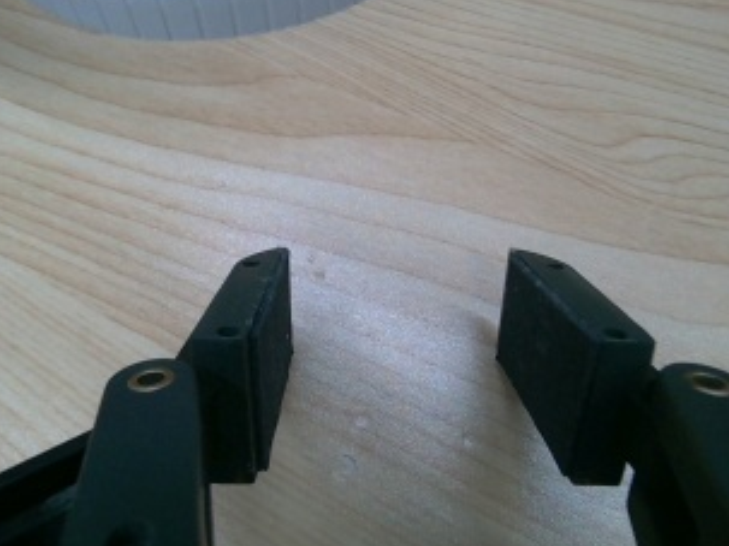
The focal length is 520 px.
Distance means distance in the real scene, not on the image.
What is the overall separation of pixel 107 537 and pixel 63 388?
0.072 metres

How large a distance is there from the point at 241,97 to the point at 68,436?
9.7cm

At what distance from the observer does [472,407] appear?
104 millimetres

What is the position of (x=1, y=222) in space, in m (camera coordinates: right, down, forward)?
(-0.088, -0.012, 0.124)

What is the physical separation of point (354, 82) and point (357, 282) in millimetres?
65

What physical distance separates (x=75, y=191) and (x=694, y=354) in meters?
0.148

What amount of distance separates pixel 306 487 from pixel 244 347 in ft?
0.134

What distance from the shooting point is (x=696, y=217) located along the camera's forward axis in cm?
12.8

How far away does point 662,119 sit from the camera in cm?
14.5

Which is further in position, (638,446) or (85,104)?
(85,104)

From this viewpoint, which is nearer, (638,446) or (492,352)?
(638,446)

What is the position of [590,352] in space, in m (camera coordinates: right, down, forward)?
(0.030, 0.011, 0.070)

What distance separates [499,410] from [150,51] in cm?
14.1

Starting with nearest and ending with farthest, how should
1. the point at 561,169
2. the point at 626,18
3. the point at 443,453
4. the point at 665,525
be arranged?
the point at 665,525 < the point at 443,453 < the point at 561,169 < the point at 626,18

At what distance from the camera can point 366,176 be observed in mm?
133

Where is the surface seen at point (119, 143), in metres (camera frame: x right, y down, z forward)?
(-0.065, -0.035, 0.137)

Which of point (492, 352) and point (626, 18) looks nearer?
point (492, 352)

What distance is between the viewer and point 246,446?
2.86 inches

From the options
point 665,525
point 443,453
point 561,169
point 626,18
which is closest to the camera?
point 665,525

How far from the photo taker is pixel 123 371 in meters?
0.066

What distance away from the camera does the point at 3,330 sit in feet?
0.362

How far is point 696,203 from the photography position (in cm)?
13.1

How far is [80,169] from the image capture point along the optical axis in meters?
0.133
